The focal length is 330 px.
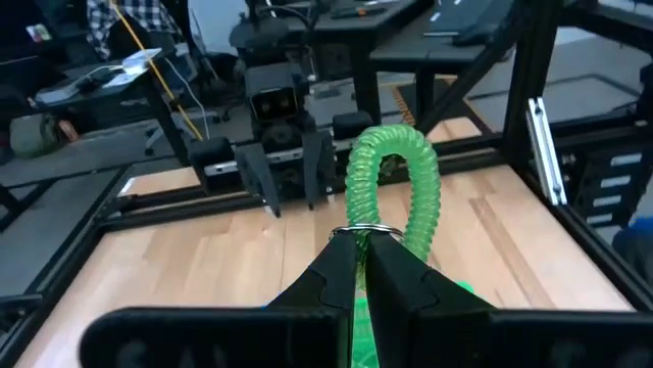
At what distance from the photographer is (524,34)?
0.424m

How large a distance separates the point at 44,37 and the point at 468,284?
12.784ft

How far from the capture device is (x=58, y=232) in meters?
2.053

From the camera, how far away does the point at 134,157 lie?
2.671m

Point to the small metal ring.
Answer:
(363, 230)

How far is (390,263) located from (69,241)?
246.5 cm

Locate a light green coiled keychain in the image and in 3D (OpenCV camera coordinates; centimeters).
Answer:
(393,184), at (10.6, -0.5, 54.9)

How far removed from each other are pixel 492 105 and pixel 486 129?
1847 millimetres

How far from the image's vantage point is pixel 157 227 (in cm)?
57.2

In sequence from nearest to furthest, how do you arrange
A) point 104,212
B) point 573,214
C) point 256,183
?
1. point 256,183
2. point 573,214
3. point 104,212

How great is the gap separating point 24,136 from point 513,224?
3.984 metres

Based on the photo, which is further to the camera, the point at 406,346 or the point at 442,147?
the point at 442,147

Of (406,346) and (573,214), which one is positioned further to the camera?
(573,214)

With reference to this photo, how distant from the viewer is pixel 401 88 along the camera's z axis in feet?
8.267

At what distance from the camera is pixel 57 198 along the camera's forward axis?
239.5 cm

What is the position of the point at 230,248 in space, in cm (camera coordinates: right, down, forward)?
(-15.1, 9.3, 50.1)

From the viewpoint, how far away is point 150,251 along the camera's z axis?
52.6 centimetres

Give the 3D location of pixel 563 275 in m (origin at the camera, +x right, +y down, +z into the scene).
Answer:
(0.267, 0.100, 0.372)

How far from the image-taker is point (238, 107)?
3.025 m
